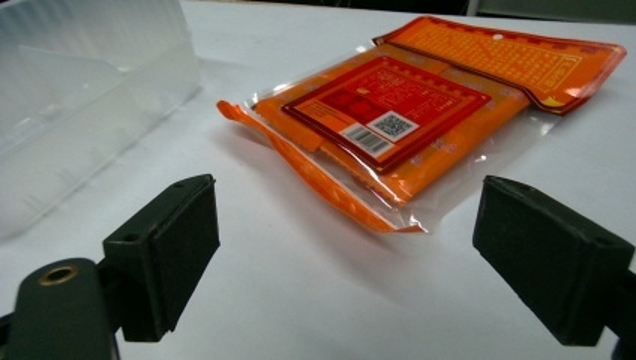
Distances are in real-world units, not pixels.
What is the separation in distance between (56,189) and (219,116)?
12.9cm

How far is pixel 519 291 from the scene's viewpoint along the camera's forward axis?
3.21 inches

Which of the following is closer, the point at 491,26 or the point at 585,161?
the point at 585,161

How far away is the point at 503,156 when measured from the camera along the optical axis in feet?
0.712

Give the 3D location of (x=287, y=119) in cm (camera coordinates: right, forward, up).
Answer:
(-2.1, 23.2, 4.4)

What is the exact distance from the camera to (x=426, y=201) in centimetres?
19.5

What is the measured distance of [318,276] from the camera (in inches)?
6.75

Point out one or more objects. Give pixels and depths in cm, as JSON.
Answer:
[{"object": "packet", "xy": [405, 113], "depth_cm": 22.2}, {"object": "bin", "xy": [74, 90], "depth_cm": 31.9}]

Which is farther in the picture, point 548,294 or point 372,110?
point 372,110

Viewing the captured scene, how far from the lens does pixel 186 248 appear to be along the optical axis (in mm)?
79

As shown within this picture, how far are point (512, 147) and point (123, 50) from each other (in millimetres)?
382

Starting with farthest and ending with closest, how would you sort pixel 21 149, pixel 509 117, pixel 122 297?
pixel 509 117
pixel 21 149
pixel 122 297

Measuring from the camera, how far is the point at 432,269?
168mm

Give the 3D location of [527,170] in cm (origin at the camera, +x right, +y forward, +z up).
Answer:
(13.5, 20.7, 0.7)

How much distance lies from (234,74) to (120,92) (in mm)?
121

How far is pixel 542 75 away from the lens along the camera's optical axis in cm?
25.3

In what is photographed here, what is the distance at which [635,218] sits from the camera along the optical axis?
176 millimetres

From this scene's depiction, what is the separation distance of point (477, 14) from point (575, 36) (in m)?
1.313
